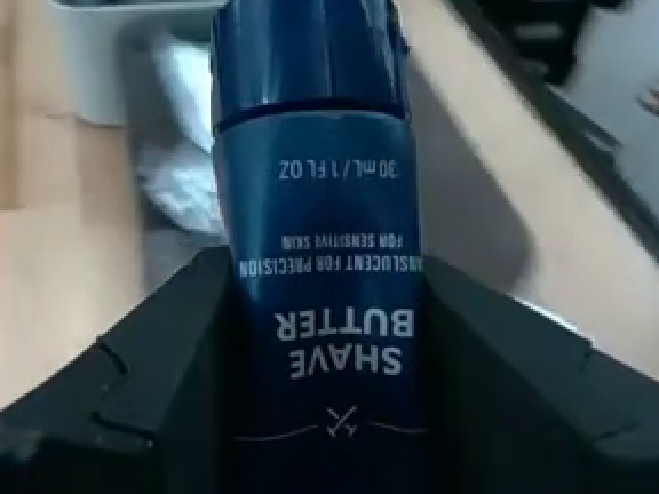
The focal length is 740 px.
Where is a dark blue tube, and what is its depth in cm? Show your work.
Location: (310, 110)
Edge pixels: (237, 271), (420, 266)
Apparent size = sqrt((420 - 237)^2 + (271 - 266)^2) = 183 px
Actual size ≈ 2.3 cm
Distance from the camera = focal length * actual size / apparent size = 740 * 2.3 / 183 = 9.3 cm
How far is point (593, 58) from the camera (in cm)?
199.5
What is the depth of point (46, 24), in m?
0.506
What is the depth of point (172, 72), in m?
0.349
